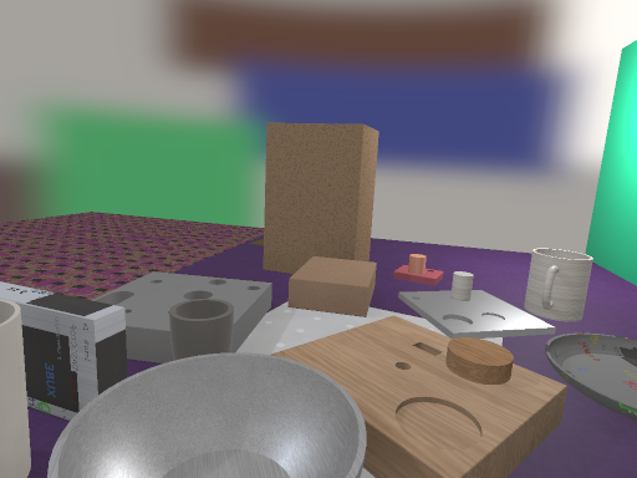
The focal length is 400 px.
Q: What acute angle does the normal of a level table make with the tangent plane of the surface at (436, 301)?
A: about 90°
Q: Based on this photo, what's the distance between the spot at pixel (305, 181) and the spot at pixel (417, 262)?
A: about 236 mm
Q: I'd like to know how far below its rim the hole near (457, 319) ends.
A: about 6 mm
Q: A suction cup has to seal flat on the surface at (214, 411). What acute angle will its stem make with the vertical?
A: about 51°
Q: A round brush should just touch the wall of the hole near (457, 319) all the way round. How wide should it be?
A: about 36 mm
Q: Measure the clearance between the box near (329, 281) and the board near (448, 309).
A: about 38 mm
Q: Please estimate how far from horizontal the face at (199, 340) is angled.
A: about 87°
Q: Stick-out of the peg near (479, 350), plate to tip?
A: about 16 mm
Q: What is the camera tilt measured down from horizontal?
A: about 11°
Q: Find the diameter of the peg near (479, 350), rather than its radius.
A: about 49 mm
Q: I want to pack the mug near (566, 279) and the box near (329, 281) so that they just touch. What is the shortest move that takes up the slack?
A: about 218 mm
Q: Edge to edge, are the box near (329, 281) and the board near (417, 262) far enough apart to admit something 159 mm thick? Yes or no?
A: no
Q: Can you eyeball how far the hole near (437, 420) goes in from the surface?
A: about 4 mm
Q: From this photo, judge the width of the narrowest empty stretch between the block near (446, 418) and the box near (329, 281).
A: about 74 mm
